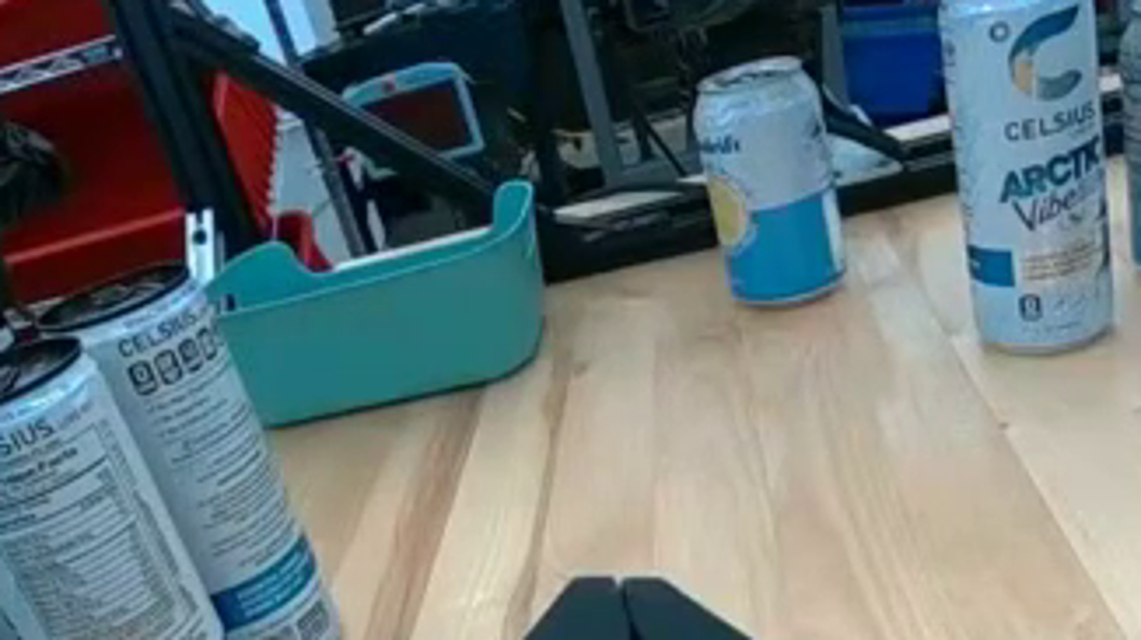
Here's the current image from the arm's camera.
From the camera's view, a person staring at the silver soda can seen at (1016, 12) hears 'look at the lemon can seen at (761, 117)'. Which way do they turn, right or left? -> left
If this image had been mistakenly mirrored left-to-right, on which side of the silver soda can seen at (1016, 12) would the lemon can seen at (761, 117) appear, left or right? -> right
